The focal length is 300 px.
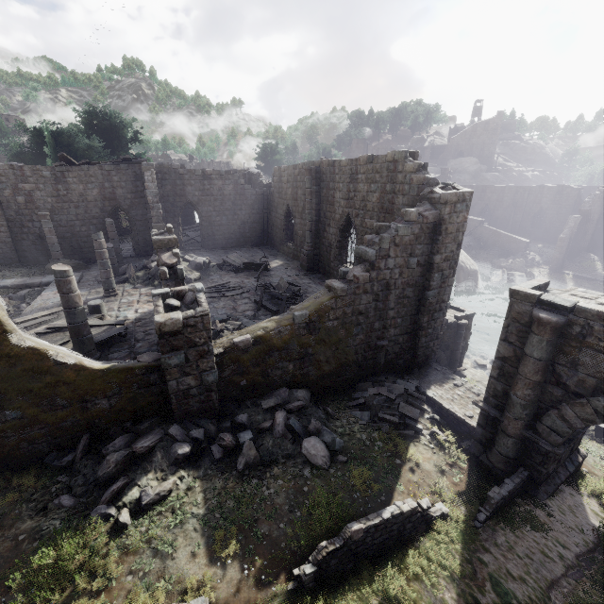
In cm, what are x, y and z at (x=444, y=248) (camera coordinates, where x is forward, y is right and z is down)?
(1134, 534, -200)

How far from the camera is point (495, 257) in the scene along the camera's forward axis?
37.5m

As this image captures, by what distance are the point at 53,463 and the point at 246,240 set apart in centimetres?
2291

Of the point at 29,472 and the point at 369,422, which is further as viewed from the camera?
the point at 369,422

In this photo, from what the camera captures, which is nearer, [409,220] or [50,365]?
[50,365]

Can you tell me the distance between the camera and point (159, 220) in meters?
20.2

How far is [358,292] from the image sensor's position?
10.8m

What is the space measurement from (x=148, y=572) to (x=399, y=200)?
45.6ft

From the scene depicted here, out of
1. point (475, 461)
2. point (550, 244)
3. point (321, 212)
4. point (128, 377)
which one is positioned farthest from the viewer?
point (550, 244)

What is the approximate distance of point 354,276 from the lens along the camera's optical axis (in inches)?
416

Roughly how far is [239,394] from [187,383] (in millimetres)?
1961

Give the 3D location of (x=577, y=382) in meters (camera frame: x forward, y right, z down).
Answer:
(7.21, 6.57, 1.93)

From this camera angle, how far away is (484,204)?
158ft

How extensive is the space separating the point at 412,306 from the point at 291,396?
6.03 meters

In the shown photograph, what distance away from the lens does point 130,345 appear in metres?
11.4

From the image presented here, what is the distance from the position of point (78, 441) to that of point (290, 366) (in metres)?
6.24

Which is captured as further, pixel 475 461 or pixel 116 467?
pixel 475 461

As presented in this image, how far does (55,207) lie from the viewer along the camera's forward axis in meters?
21.6

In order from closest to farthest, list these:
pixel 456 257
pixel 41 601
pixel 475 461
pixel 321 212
pixel 41 601
pixel 475 461
pixel 456 257
pixel 321 212

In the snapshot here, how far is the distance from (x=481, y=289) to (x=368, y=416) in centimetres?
2891

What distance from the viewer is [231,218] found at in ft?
88.9

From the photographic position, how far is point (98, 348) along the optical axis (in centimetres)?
1124

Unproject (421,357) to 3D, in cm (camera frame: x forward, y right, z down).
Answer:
(1314, 519, 240)
